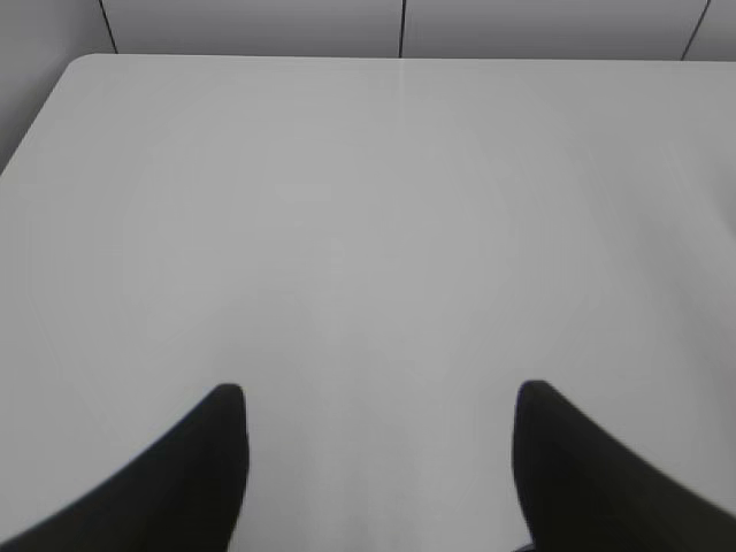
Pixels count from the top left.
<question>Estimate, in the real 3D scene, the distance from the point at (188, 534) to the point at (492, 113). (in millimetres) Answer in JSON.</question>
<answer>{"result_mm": 575}</answer>
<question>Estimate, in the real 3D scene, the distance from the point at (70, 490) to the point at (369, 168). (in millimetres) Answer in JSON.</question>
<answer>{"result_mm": 346}</answer>
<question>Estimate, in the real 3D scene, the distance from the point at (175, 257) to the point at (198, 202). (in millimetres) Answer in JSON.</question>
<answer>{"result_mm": 64}</answer>
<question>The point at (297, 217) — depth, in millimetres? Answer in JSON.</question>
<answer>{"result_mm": 485}</answer>
